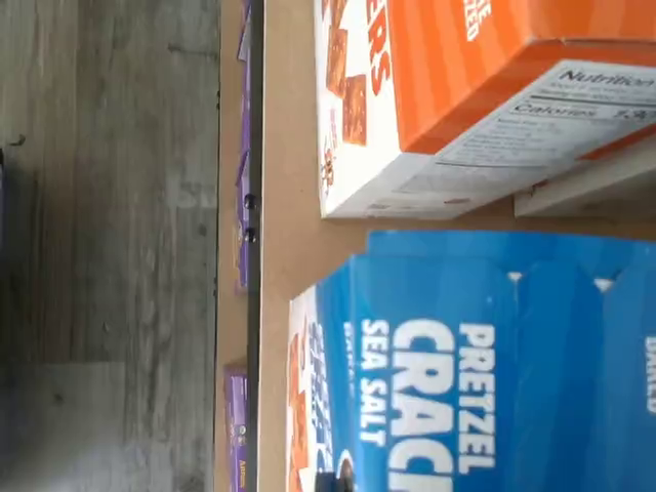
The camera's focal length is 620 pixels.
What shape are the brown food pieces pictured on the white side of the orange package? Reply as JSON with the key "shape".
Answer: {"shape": "square"}
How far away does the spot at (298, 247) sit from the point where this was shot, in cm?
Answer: approximately 32 cm
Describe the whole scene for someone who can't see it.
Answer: The camera looks down at a tan shelf holding an orange and white box and, nearer the camera, a blue box. To the left, a dark strip runs along the shelf edge, with some purple packages beyond it. Past those is a floor of grey wood-look planks.
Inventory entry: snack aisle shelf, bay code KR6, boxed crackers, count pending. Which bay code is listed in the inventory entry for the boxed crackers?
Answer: The bay code listed is KR6.
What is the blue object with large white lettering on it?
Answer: It is a box of sea salt pretzel crackers.
